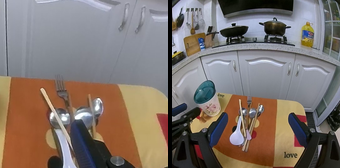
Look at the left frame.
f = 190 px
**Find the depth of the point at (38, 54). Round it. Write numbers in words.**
twenty-eight inches

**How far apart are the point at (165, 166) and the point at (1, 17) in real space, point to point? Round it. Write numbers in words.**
twenty-five inches

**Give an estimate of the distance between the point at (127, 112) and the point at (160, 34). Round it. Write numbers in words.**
eighteen inches

